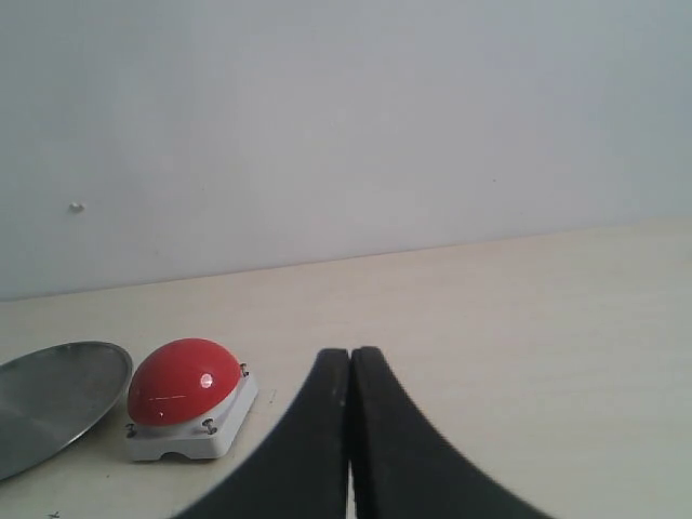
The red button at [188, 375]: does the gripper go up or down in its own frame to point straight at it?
down
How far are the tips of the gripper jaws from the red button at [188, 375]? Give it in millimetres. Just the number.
326
